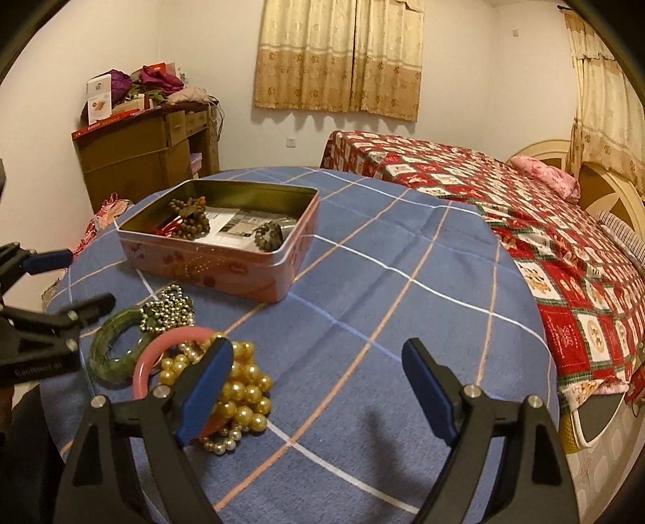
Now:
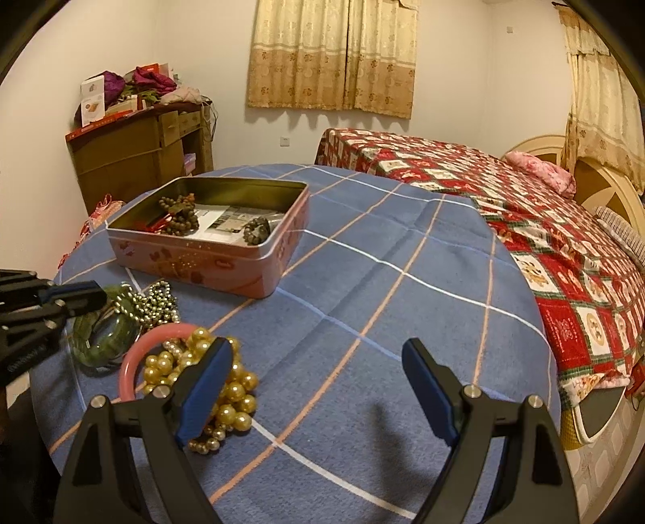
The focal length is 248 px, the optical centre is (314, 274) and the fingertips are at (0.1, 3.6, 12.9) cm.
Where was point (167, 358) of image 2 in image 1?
[183, 361]
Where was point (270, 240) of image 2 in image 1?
[283, 247]
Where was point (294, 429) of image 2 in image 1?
[307, 429]
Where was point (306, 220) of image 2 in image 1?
[316, 225]
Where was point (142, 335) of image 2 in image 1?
[155, 338]
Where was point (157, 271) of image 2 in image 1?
[169, 274]
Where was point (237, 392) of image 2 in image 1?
[254, 394]
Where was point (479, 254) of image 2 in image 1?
[483, 261]
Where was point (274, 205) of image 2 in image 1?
[283, 209]
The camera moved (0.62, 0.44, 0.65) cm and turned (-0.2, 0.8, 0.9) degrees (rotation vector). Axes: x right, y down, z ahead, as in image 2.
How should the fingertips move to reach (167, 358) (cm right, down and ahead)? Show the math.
Match in image 1: (183, 361)
Lens distortion: too large to triangulate
Estimated depth ~ 13.0 cm
Right of the camera ~ -9.3 cm
Down from the camera ~ 5.3 cm
From the fingertips = (right, down, depth) - fingertips = (-9.3, 5.3, 13.0) - (0.1, 3.6, 12.9) = (-9.4, 1.7, 0.1) cm
Would closing now pinch that exact spot? no
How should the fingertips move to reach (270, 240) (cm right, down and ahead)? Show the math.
Match in image 1: (283, 247)
Lens distortion: small
With the camera's turn undone = (283, 247) rotated by (0.2, -0.8, -0.9) degrees = (279, 247)
Parallax in x = 279 - 270 = 9 px, too small to triangulate
Estimated depth ~ 17.7 cm
Right of the camera = (x - centre x) * depth / focal length = (270 - 314) * 17.7 / 248 = -3.1 cm
Down from the camera = (y - centre y) * depth / focal length = (240 - 274) * 17.7 / 248 = -2.4 cm
From the fingertips = (right, down, depth) - fingertips = (-3.1, -2.4, 17.7) - (0.1, 3.6, 12.9) = (-3.2, -6.0, 4.8) cm
Would closing now pinch that exact spot? no
